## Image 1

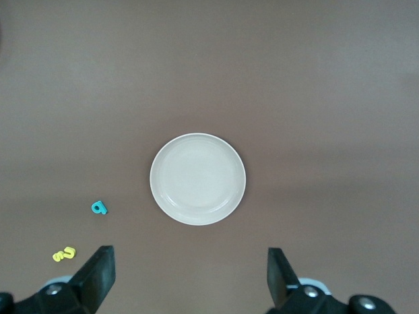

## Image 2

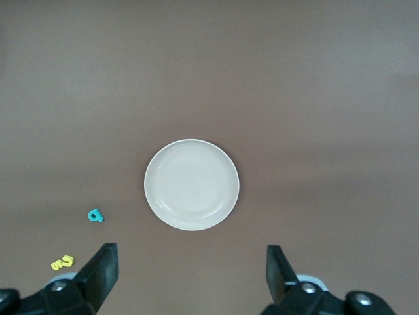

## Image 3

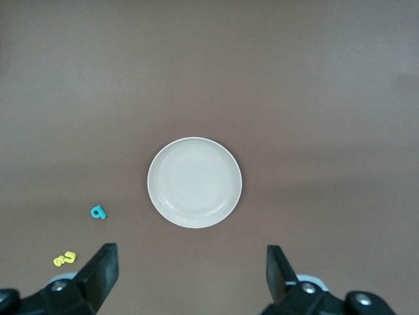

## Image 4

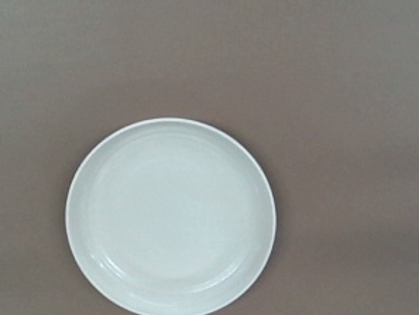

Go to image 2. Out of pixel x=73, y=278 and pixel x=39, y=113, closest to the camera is pixel x=73, y=278.
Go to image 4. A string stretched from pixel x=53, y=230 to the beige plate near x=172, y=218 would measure 0.123 metres.
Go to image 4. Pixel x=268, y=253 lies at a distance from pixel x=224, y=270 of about 0.050 metres.
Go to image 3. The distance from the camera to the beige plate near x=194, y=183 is 0.552 metres.
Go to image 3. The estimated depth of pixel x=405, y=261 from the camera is 0.579 metres.
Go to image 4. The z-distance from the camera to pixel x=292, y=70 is 0.509 metres.
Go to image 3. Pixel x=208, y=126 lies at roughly 0.532 metres from the camera.
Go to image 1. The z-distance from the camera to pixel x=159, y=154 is 0.529 metres.
